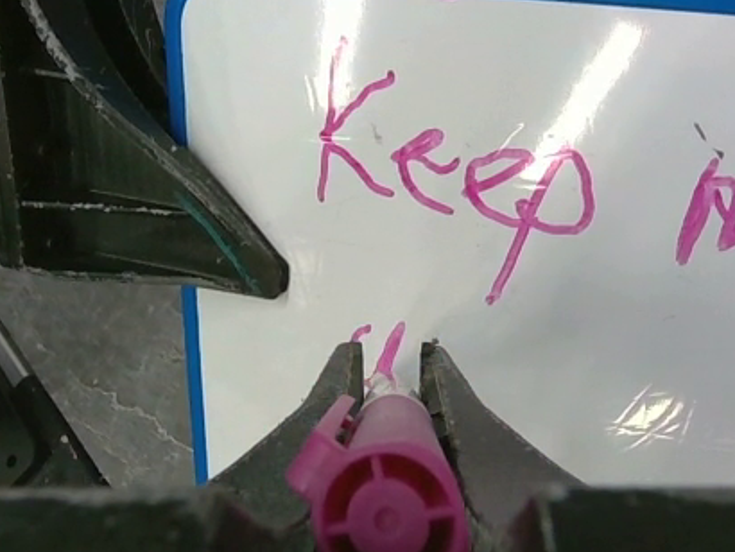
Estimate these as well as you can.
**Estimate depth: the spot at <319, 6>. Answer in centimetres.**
19.0 cm

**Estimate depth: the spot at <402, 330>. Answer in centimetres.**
21.1 cm

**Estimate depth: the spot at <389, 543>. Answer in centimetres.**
7.1 cm

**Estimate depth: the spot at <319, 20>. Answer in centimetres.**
19.1 cm

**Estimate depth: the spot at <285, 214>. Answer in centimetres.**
21.7 cm

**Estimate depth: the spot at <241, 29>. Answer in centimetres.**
20.3 cm

